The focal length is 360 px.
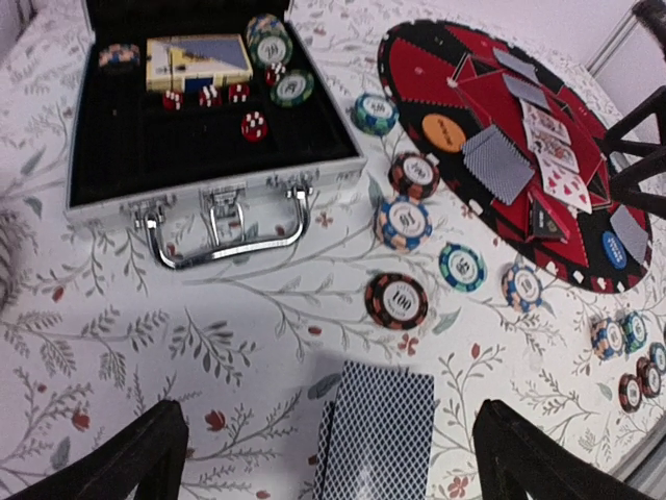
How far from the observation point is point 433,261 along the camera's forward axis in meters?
0.256

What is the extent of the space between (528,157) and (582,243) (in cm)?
11.3

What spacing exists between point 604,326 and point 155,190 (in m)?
0.374

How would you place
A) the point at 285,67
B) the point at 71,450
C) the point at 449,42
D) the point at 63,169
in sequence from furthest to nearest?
the point at 449,42 > the point at 285,67 > the point at 63,169 > the point at 71,450

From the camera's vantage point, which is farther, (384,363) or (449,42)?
(449,42)

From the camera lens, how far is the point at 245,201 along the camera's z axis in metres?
0.231

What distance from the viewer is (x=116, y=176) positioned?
198 millimetres

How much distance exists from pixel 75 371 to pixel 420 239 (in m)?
0.237

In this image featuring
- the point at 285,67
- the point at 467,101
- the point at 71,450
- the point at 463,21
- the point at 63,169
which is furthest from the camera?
the point at 463,21

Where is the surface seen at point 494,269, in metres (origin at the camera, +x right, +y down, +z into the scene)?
(0.134, 0.020, 0.267)

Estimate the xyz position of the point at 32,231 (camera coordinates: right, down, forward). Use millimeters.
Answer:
(-209, -9, 189)

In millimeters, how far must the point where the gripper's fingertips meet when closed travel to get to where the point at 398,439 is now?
104

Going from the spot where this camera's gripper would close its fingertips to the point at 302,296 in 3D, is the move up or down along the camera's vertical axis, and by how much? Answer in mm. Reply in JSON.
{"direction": "up", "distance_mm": 20}

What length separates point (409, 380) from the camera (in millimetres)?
192

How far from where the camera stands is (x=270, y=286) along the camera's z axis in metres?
0.217

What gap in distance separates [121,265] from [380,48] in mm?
366

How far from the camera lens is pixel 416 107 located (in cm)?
33.7

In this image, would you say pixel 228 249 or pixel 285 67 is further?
pixel 285 67

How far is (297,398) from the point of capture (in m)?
0.190

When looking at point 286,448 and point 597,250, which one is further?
point 597,250

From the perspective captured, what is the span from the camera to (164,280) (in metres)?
0.202

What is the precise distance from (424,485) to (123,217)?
23.6 centimetres

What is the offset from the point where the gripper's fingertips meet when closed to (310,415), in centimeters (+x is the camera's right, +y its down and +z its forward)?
(-1.1, 4.5, 9.3)

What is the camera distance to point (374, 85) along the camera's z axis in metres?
0.341

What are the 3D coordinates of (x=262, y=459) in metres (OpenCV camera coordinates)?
(-0.037, 0.118, 0.169)

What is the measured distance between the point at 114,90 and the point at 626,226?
23.04 inches

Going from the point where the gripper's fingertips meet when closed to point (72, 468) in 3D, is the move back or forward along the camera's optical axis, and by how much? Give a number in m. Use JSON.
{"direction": "back", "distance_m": 0.042}
